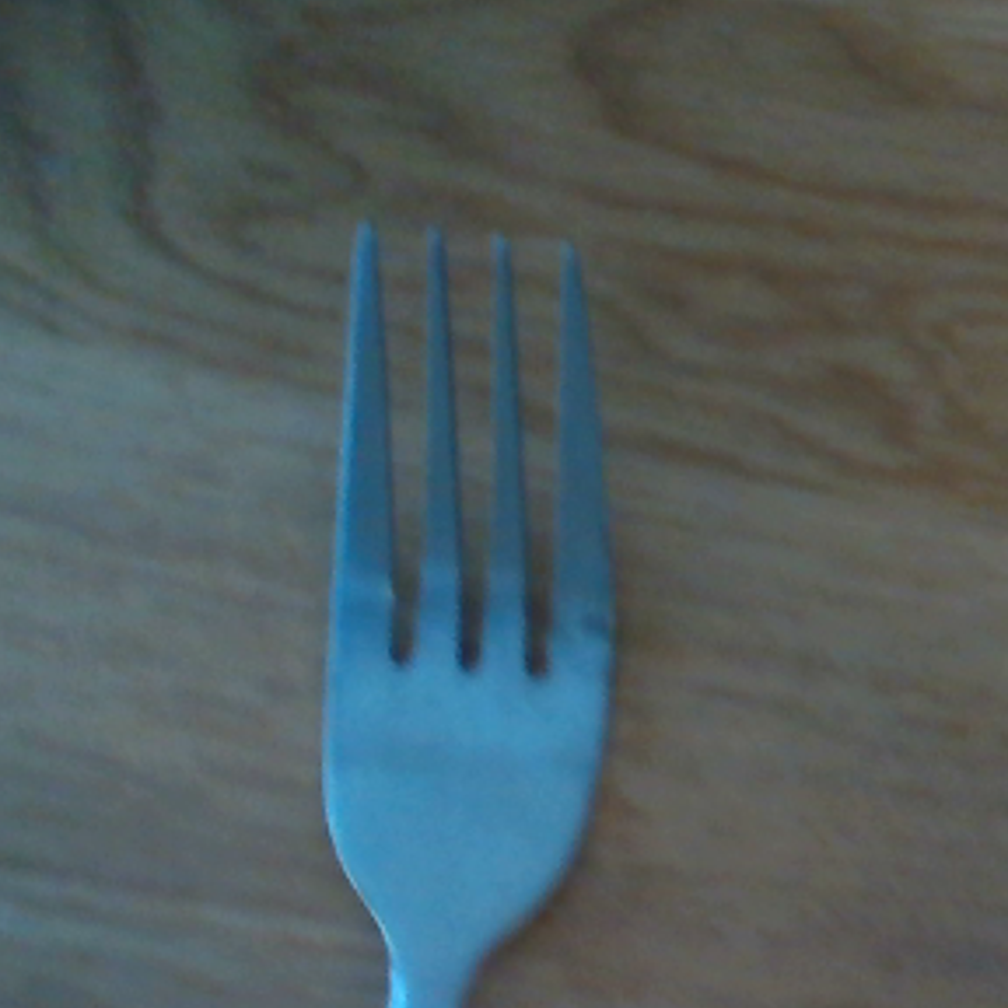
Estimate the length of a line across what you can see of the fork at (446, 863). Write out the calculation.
Real size ≈ 2.2 cm
Edge pixels: (339, 857), (566, 870)
Apparent size = √((566 − 339)² + (870 − 857)²) = 227 px
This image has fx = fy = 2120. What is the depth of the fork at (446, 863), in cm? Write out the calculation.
Distance = focal length × real size ÷ apparent size = 2120 × 2.2 ÷ 227 = 20.5 cm
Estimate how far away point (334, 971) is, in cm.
20.3
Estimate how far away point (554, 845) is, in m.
0.202
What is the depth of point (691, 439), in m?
0.215
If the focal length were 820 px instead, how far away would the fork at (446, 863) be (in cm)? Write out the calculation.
Distance = focal length × real size ÷ apparent size = 820 × 2.2 ÷ 227 = 7.9 cm
